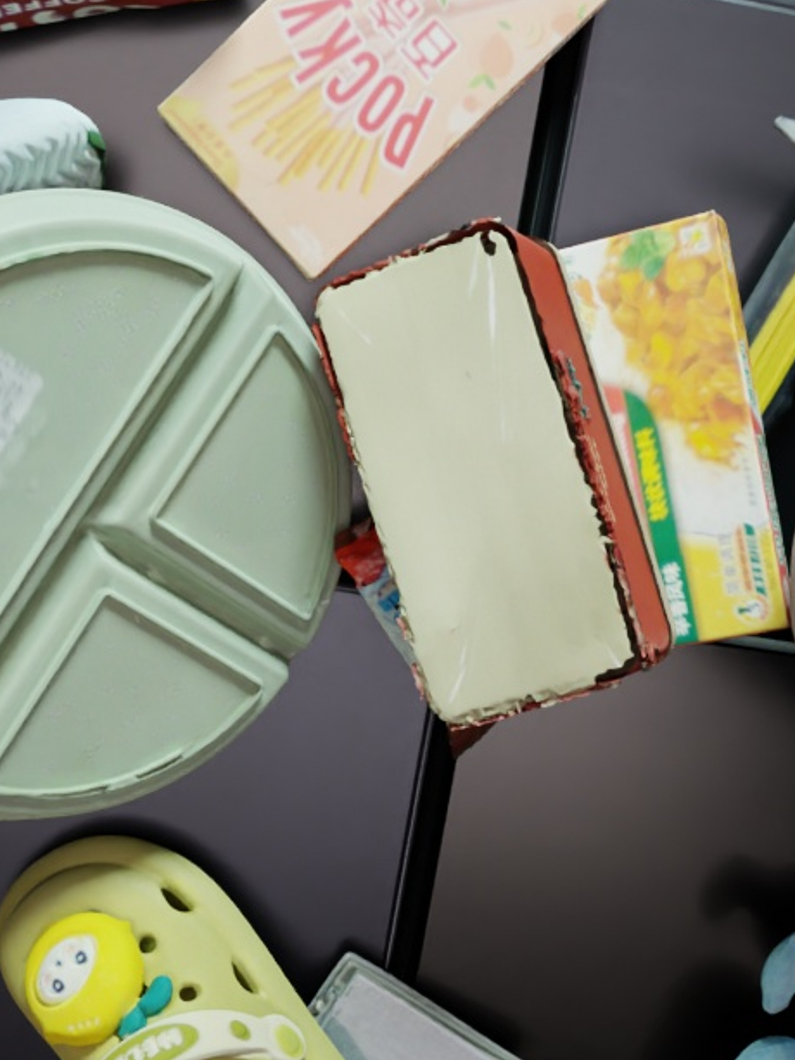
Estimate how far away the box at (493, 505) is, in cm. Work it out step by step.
Edge pixels: (399, 254), (544, 706)
Physical size ≈ 17.0 cm
Apparent size = √((544 - 399)² + (706 - 254)²) = 475 px
Focal length ≈ 1590 px
Depth = focal length · physical size / apparent size = 1590 · 17.0 / 475 = 56.9 cm
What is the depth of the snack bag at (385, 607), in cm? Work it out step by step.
Edge pixels: (345, 528), (475, 744)
Physical size ≈ 10.0 cm
Apparent size = √((475 - 345)² + (744 - 528)²) = 252 px
Depth = focal length · physical size / apparent size = 1590 · 10.0 / 252 = 63.1 cm
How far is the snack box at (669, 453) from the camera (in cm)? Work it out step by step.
Edge pixels: (641, 227), (743, 635)
Physical size ≈ 15.8 cm
Apparent size = √((743 - 641)² + (635 - 227)²) = 421 px
Depth = focal length · physical size / apparent size = 1590 · 15.8 / 421 = 59.7 cm
